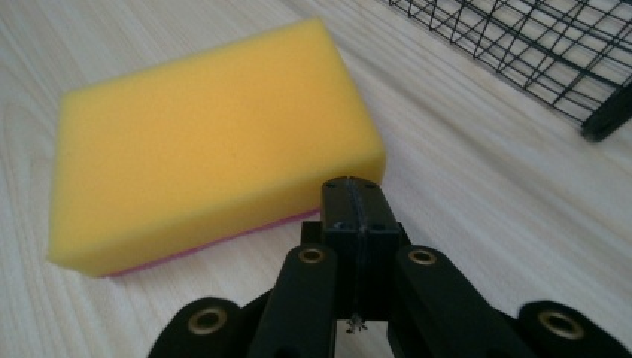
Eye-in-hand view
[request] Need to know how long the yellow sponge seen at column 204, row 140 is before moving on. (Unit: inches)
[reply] Probably 4.2 inches.
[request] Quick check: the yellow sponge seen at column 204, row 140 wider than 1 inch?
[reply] Yes.
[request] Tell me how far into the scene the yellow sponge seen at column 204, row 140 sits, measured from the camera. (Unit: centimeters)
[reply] I'd say 10.8 centimeters.
